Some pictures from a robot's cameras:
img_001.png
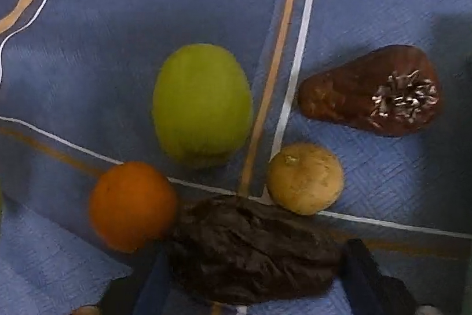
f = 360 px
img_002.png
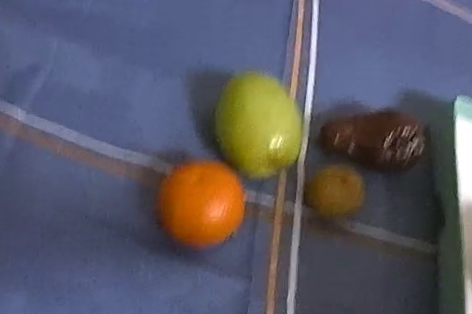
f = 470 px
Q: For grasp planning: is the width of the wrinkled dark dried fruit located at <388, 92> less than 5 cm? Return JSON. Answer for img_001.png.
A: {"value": true}
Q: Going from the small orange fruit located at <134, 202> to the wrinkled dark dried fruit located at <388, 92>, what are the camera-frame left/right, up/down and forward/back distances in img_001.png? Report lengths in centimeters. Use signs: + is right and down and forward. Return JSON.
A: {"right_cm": 8.8, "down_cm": -3.8, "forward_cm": -0.4}
